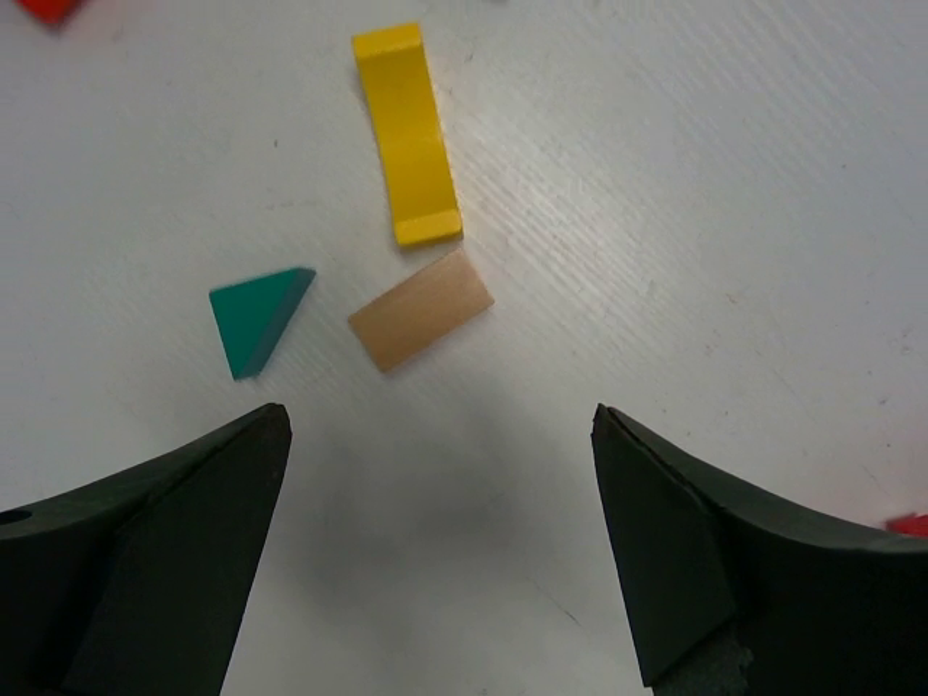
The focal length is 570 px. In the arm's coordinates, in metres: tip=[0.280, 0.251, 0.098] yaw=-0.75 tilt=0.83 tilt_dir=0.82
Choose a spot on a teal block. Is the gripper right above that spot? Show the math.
Teal block: pixel (253, 311)
Spot straight below the gripper: (450, 385)
Offset right in the picture ≈ -0.072 m
Offset up in the picture ≈ 0.030 m
Picture right, in the arm's axes = (cos(yaw), sin(yaw)) = (cos(-0.75), sin(-0.75)) = (0.732, -0.682)
Picture up, in the arm's axes = (-sin(yaw), cos(yaw)) = (0.682, 0.732)
Move = offset right · picture right + offset up · picture up = -0.072 · (0.732, -0.682) + 0.030 · (0.682, 0.732) = (-0.032, 0.071) m
Goal = tip + move = (0.280, 0.251) + (-0.032, 0.071) = (0.248, 0.322) m
Length of the move = √((-0.032)² + 0.071²) = 0.078 m
Lined up (within 0.02 m)? 0.078 ≥ 0.02, so no
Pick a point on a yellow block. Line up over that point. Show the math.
Yellow block: pixel (387, 54)
Spot straight below the gripper: (450, 385)
Offset right in the picture ≈ -0.022 m
Offset up in the picture ≈ 0.120 m
Picture right, in the arm's axes = (cos(yaw), sin(yaw)) = (cos(-0.75), sin(-0.75)) = (0.732, -0.682)
Picture up, in the arm's axes = (-sin(yaw), cos(yaw)) = (0.682, 0.732)
Move = offset right · picture right + offset up · picture up = -0.022 · (0.732, -0.682) + 0.120 · (0.682, 0.732) = (0.066, 0.103) m
Goal = tip + move = (0.280, 0.251) + (0.066, 0.103) = (0.346, 0.354) m
Length of the move = √(0.066² + 0.103²) = 0.122 m
Already lined up (within 0.02 m)? 0.122 ≥ 0.02, so no
